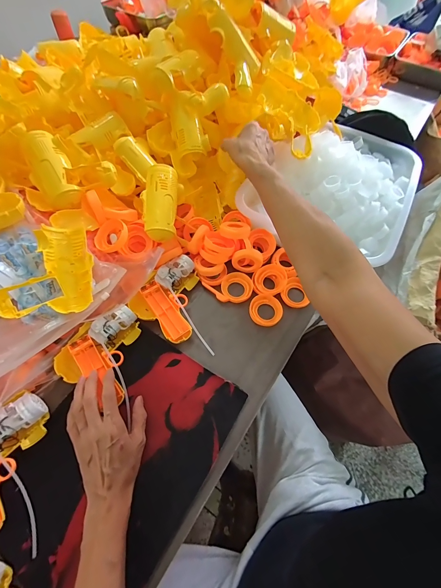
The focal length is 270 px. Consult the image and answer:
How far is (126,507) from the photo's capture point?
0.323 meters

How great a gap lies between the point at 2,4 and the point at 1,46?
17.0 cm

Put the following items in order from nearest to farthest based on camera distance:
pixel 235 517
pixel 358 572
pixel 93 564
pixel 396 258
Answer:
pixel 93 564 → pixel 358 572 → pixel 235 517 → pixel 396 258

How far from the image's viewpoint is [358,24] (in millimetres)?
1024

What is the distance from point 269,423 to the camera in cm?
52.8

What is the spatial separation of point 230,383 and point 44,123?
54.8 cm

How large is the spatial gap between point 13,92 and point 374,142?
31.73 inches

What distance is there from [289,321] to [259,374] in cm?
11.0

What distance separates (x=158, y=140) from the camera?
55.3 cm

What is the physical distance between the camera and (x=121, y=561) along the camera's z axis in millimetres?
287

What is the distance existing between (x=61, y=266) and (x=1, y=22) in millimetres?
1762

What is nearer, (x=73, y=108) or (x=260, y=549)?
(x=260, y=549)

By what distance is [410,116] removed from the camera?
2.891 feet

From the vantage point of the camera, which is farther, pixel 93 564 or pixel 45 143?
pixel 45 143

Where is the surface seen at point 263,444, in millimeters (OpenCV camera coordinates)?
(83, 289, 519)

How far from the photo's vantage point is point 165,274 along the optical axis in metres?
0.479

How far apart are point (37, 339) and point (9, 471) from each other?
164 millimetres

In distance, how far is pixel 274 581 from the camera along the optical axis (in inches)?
15.76

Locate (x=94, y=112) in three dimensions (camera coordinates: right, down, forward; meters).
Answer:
(-0.267, -0.384, 0.574)

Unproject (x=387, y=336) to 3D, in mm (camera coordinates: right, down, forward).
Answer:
(147, 38, 239)

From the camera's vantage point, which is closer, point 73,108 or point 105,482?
point 105,482

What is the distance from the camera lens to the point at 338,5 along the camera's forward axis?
0.940m

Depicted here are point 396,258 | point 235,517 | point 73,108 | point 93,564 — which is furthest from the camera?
point 396,258
